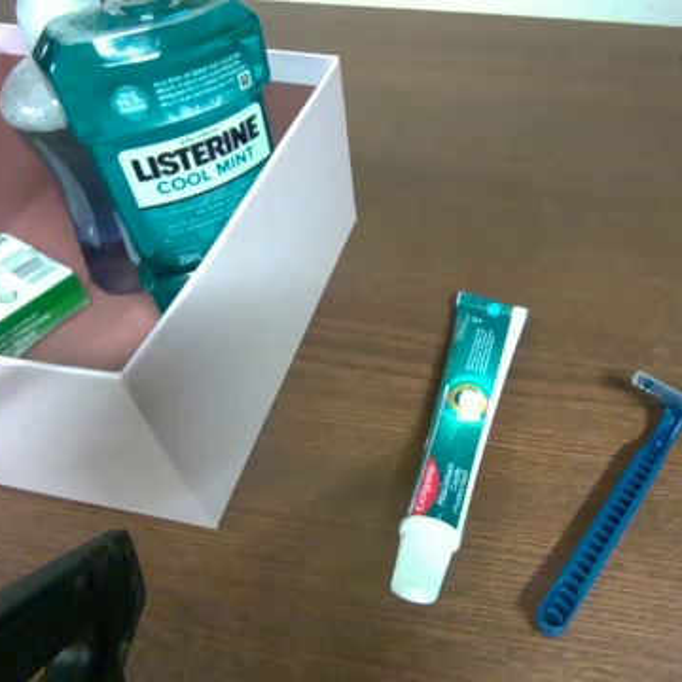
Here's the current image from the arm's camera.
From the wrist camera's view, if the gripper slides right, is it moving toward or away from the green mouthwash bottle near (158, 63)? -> Away from.
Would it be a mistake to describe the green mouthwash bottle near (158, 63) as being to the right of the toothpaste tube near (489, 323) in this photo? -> Yes.
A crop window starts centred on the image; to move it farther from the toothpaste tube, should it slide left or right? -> Left.
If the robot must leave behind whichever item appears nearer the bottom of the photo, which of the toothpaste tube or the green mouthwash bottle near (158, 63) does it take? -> The green mouthwash bottle.
